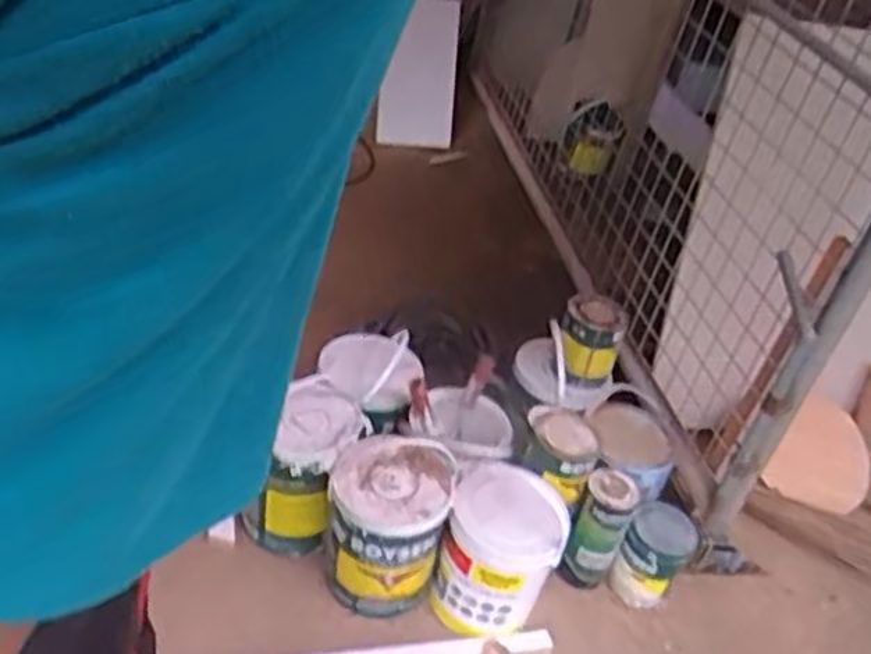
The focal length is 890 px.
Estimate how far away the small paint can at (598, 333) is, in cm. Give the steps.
Edges: (594, 293), (594, 384)
True size: about 15.7 cm
Apparent size = 384 - 293 = 91 px
Distance from the camera = focal length * true size / apparent size = 890 * 15.7 / 91 = 153.5 cm
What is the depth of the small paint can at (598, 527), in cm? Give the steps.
Edges: (620, 471), (582, 588)
True size: about 19.5 cm
Apparent size = sqrt((620 - 582)^2 + (588 - 471)^2) = 123 px
Distance from the camera = focal length * true size / apparent size = 890 * 19.5 / 123 = 141.1 cm
